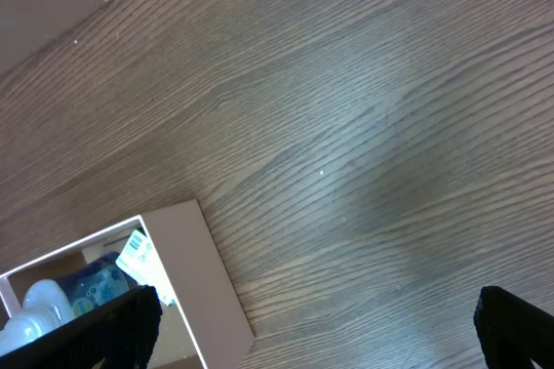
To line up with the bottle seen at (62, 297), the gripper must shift left.
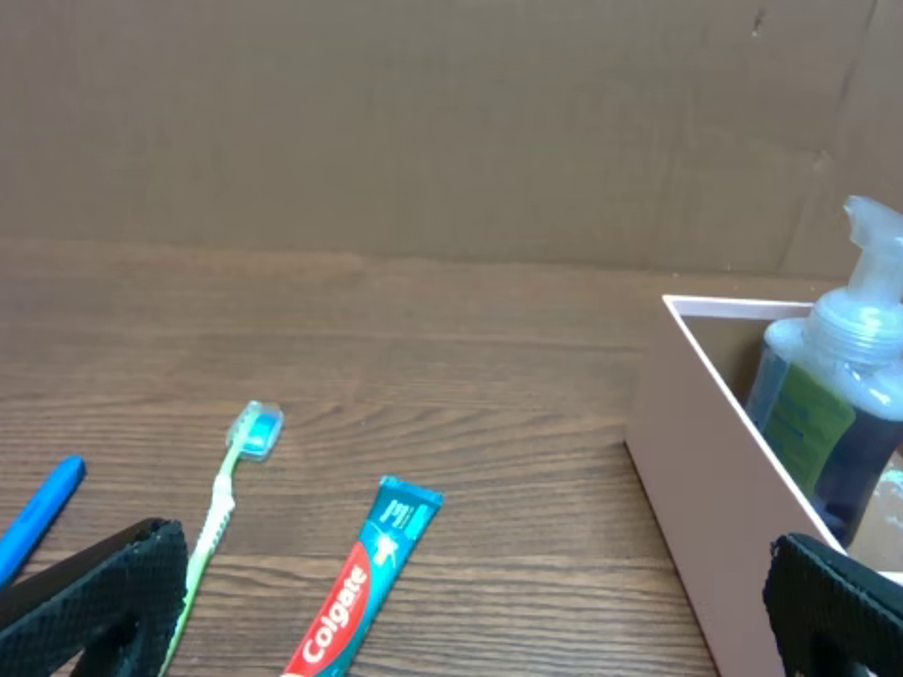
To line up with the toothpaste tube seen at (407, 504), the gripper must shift left.
